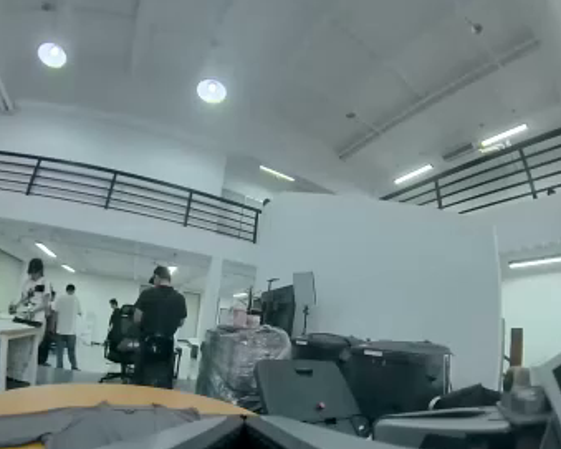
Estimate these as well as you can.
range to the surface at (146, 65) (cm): 455
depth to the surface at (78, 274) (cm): 573
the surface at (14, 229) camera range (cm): 329
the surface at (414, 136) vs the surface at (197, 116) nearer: surface at (197, 116)
